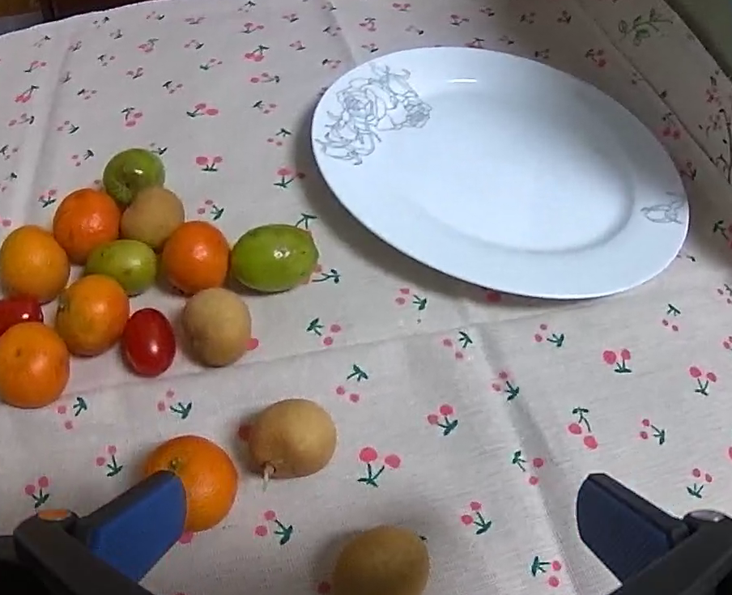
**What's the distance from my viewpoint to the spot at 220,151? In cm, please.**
It's about 30.8 cm away.

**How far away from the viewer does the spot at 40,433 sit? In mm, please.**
Around 202 mm.

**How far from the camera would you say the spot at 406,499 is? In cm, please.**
Estimated at 20.2 cm.

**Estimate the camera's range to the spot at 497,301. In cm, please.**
The spot at 497,301 sits about 26.1 cm away.

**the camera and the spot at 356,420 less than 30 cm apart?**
yes

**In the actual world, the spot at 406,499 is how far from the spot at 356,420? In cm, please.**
3.5 cm

